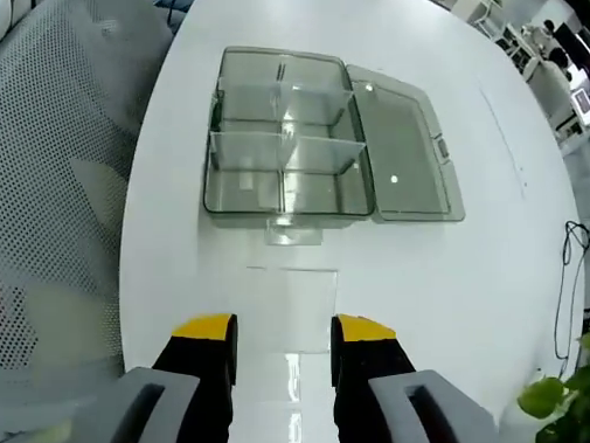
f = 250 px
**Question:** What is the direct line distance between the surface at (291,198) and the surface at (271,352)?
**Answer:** about 4.9 inches

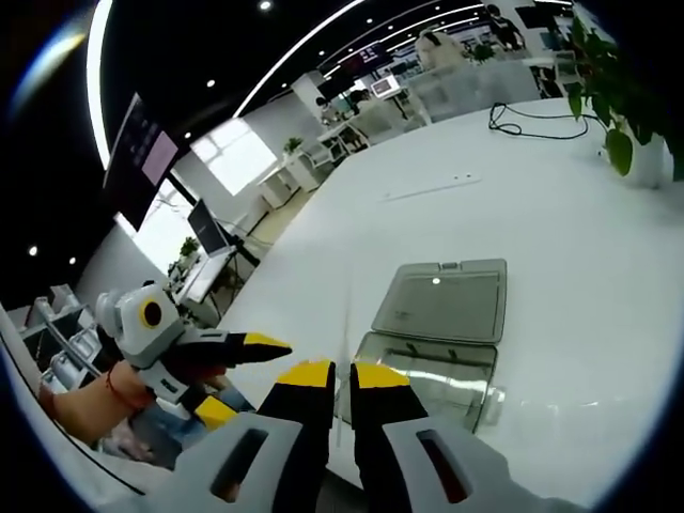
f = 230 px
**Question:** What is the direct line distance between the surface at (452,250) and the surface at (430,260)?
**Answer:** about 1.6 inches

